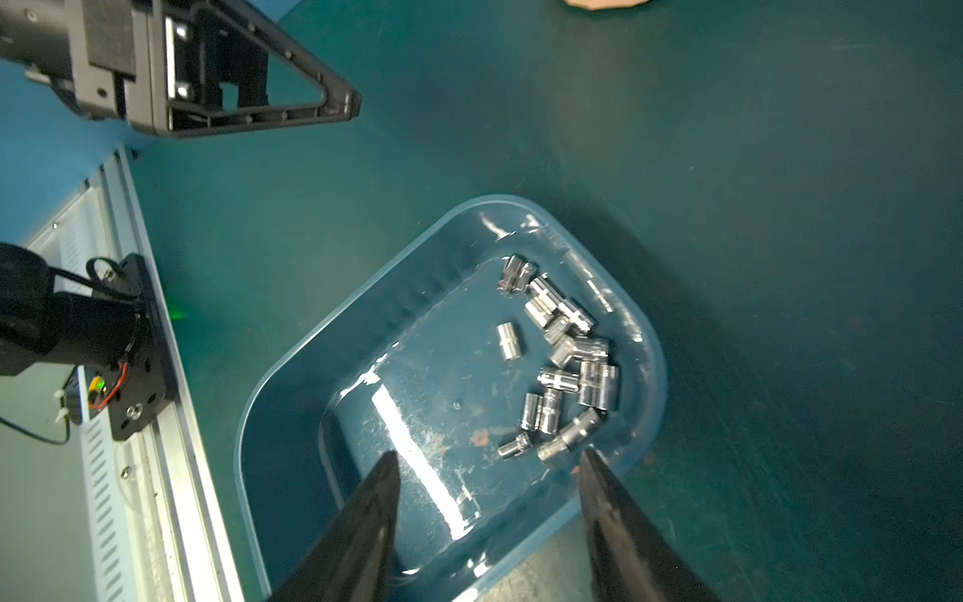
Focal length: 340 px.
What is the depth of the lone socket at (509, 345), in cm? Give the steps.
True size ≈ 2.5 cm
Endpoints: (504, 323), (513, 359)
Size in pixels = √((513 − 504)² + (359 − 323)²) = 37 px
Depth = focal length × true size ÷ size in pixels = 340 × 2.5 ÷ 37 = 23.0 cm
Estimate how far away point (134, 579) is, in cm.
28.1
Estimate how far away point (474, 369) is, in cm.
25.1
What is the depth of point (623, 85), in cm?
29.3
